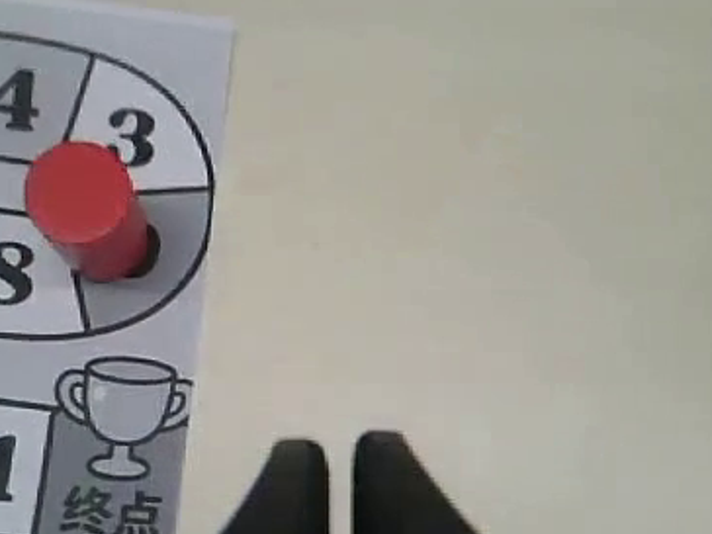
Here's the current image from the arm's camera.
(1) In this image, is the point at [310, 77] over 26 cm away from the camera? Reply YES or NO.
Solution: YES.
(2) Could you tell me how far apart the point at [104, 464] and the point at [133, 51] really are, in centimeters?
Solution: 16 cm.
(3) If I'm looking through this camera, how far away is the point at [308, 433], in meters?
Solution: 0.35 m.
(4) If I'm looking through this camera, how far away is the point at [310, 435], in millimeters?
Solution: 351 mm.
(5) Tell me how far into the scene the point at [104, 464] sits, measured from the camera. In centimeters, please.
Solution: 34 cm.
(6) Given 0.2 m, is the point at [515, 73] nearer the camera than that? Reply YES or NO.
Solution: NO.
